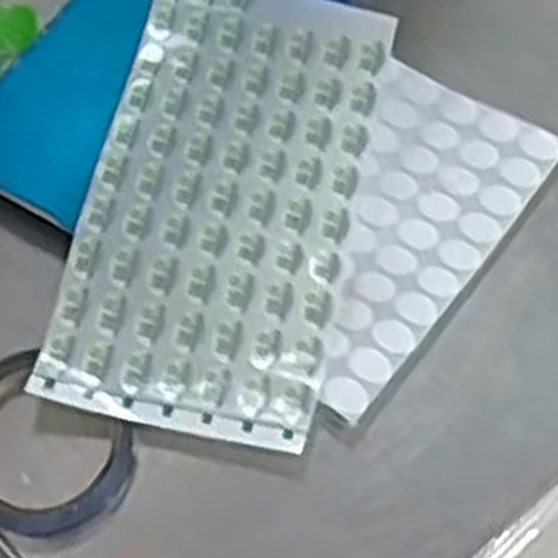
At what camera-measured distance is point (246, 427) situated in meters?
0.562

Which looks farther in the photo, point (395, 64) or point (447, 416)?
point (395, 64)

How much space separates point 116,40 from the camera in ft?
2.139

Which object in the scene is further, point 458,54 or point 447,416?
point 458,54

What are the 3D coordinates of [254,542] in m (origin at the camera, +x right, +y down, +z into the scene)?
(-0.012, 0.123, 0.543)

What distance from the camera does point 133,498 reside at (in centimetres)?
55.2

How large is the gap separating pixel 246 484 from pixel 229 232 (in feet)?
0.435

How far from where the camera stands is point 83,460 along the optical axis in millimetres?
562

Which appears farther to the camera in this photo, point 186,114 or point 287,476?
point 186,114

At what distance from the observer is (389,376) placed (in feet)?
1.886

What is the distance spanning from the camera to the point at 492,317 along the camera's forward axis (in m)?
0.591

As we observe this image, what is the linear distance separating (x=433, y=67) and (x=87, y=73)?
200 mm

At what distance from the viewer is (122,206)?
597 mm

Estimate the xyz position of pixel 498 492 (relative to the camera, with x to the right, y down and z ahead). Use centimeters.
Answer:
(10.3, 10.0, 54.9)

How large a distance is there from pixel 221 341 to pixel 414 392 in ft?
0.326

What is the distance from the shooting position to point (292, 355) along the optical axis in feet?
1.887

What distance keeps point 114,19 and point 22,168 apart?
10.9 centimetres

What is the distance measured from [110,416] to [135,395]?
0.054ft

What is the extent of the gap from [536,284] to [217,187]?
174mm

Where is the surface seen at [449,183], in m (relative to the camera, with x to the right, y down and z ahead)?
(0.093, -0.053, 0.627)

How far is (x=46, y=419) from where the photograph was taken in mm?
573
